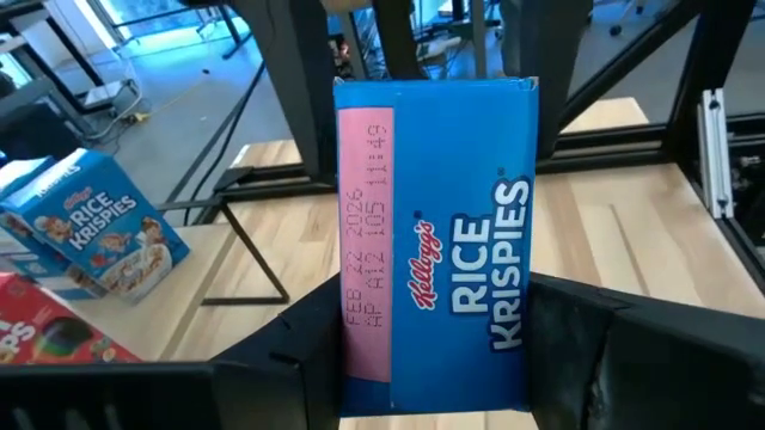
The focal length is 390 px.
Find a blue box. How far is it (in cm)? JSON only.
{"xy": [460, 136], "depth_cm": 8.0}
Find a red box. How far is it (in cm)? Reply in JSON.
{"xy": [46, 335], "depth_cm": 24.0}
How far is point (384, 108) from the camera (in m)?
0.080
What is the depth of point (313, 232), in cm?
61.7
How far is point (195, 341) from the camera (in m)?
0.511
